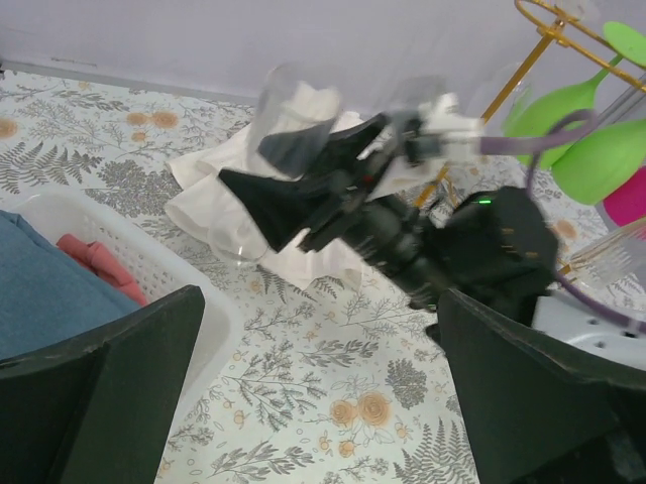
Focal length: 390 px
Going from the white basket @ <57, 211> to the red cloth @ <93, 256>, what are the camera-frame left/right, up/down and forward/back distances?

0.041 m right / 0.046 m down / 0.005 m back

The direction from the white basket @ <57, 211> to the blue cloth @ <52, 299> in the image: down or up?

down

Is the blue cloth @ <52, 299> left or right of the fingertips from this viewpoint?

left

